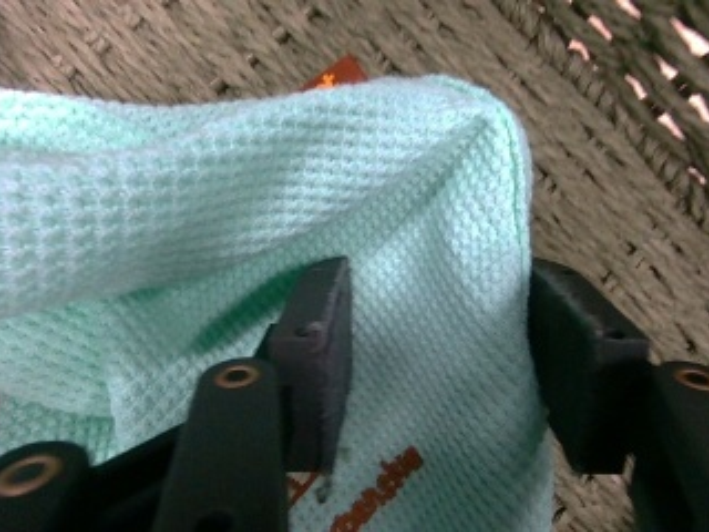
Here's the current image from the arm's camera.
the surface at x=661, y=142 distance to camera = 11.0cm
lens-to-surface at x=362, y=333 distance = 9.4cm
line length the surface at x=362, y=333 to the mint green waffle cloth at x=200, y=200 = 3.8cm
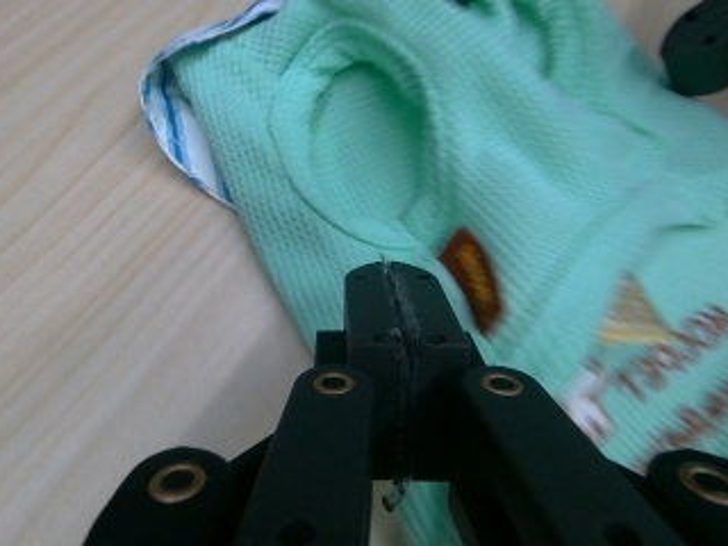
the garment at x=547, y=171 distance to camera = 14.3cm
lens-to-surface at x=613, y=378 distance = 12.4cm
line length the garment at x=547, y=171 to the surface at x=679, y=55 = 6.1cm
